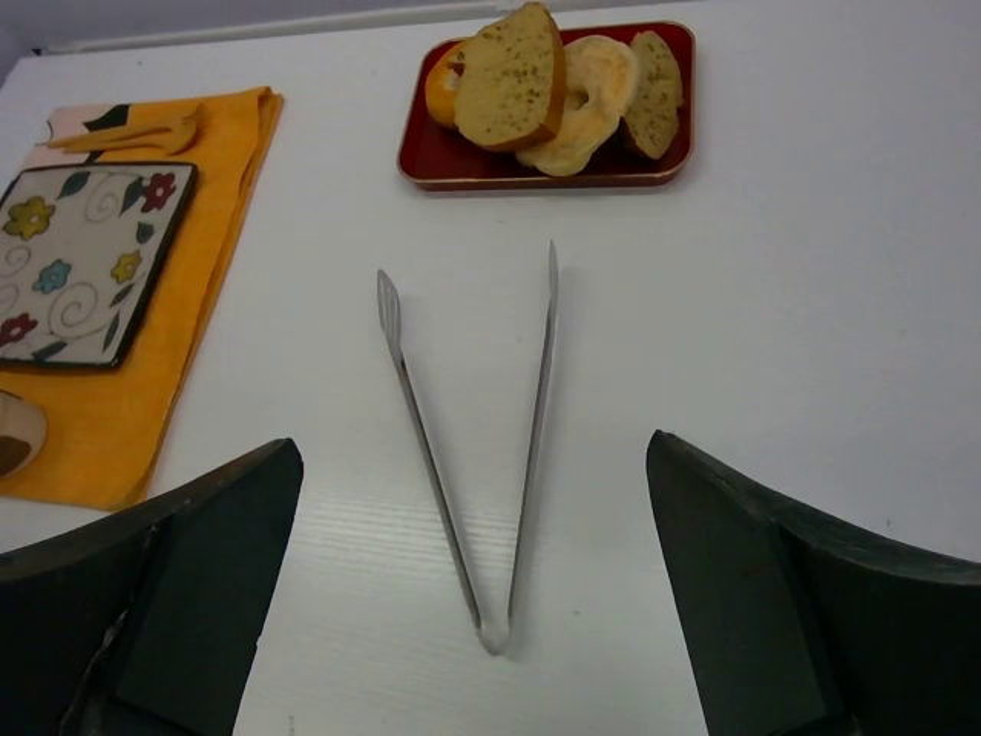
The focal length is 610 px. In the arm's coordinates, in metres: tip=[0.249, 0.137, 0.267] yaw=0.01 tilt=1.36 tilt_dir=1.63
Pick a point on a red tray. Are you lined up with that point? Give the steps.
Red tray: at (437, 160)
Where the gripper would land if lowered straight down: (575, 588)
Offset right in the image ≈ -0.091 m
Offset up in the image ≈ 0.342 m
Image right, in the arm's axes = (cos(yaw), sin(yaw)) = (cos(0.01), sin(0.01)) = (1.000, 0.010)
Image up, in the arm's axes = (-sin(yaw), cos(yaw)) = (-0.010, 1.000)
Move = offset right × image right + offset up × image up = -0.091 × (1.000, 0.010) + 0.342 × (-0.010, 1.000) = (-0.094, 0.341) m
Target = tip + move = (0.249, 0.137) + (-0.094, 0.341) = (0.155, 0.478) m
Distance to move = √((-0.094)² + 0.341²) = 0.354 m
Lined up (within 0.02 m)? 0.354 ≥ 0.02, so no
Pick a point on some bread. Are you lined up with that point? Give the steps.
Bread: at (512, 80)
Where the gripper would land if lowered straight down: (575, 588)
Offset right in the image ≈ -0.014 m
Offset up in the image ≈ 0.342 m
Image right, in the arm's axes = (cos(yaw), sin(yaw)) = (cos(0.01), sin(0.01)) = (1.000, 0.010)
Image up, in the arm's axes = (-sin(yaw), cos(yaw)) = (-0.010, 1.000)
Move = offset right × image right + offset up × image up = -0.014 × (1.000, 0.010) + 0.342 × (-0.010, 1.000) = (-0.017, 0.342) m
Target = tip + move = (0.249, 0.137) + (-0.017, 0.342) = (0.232, 0.479) m
Distance to move = √((-0.017)² + 0.342²) = 0.342 m
Lined up (within 0.02 m)? 0.342 ≥ 0.02, so no
